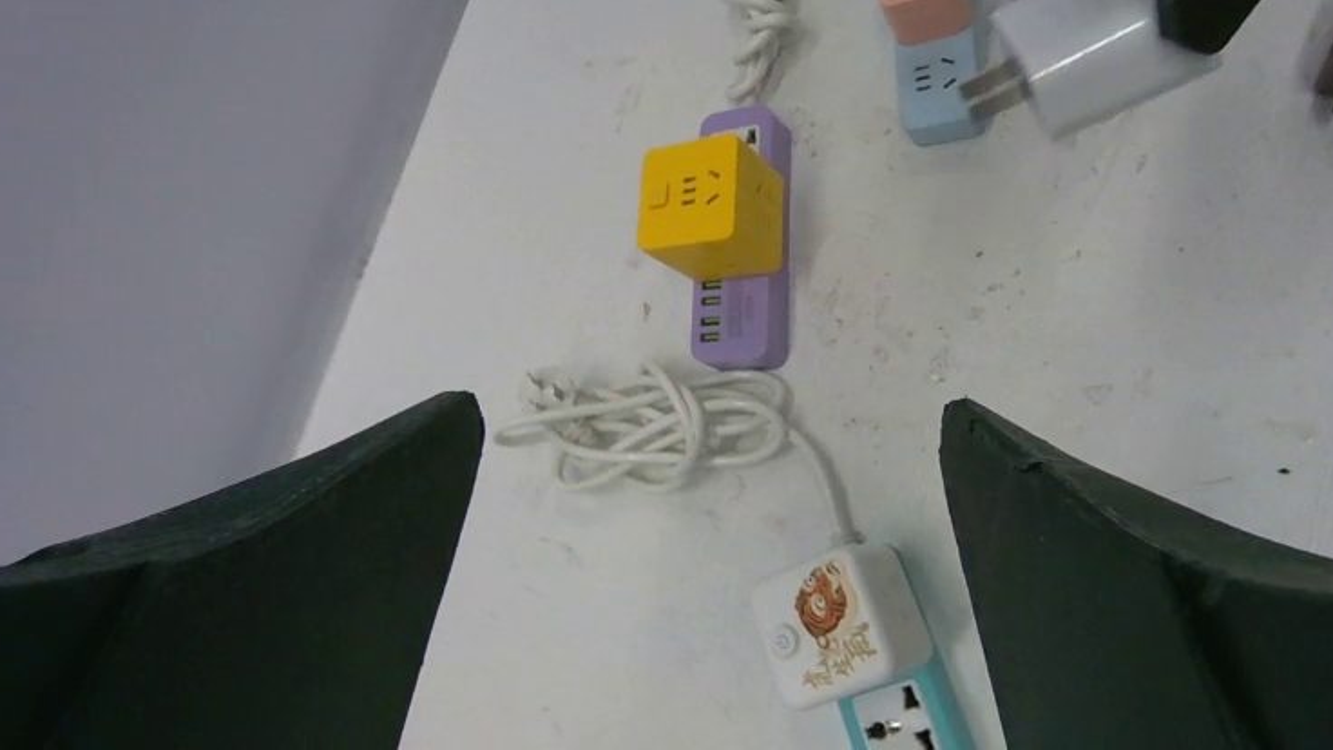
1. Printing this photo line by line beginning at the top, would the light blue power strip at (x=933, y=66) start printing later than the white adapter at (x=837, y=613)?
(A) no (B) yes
A
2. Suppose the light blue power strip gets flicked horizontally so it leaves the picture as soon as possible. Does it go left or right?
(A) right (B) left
A
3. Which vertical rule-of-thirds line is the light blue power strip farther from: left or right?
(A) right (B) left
B
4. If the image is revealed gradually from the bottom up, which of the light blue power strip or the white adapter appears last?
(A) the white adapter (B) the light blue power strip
B
